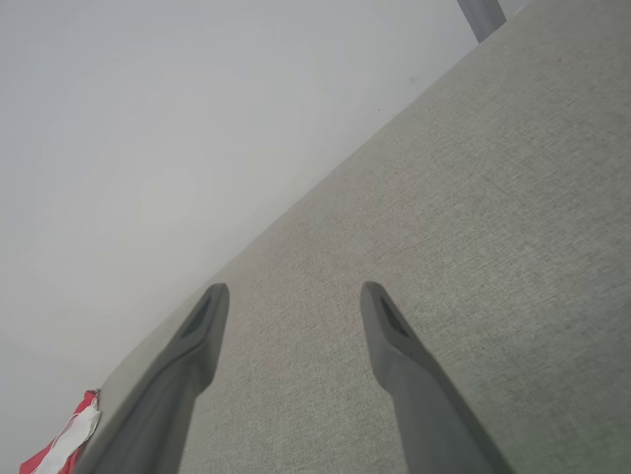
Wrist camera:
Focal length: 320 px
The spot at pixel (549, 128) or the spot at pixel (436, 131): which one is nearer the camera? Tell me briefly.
Closer: the spot at pixel (549, 128)

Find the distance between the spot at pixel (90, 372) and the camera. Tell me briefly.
The depth is 76.0 cm.

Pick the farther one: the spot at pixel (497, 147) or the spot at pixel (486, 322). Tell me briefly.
The spot at pixel (497, 147) is farther.

